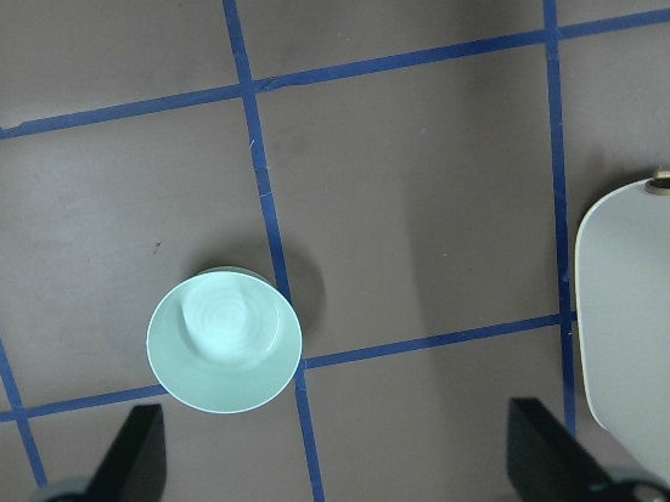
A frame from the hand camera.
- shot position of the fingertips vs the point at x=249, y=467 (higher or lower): Higher.
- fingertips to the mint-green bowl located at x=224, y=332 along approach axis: 308 millimetres.
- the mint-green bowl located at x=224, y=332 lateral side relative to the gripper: Left.
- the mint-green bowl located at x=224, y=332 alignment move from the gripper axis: Left: 69 millimetres, down: 80 millimetres.
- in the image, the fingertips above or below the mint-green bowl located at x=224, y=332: Below.
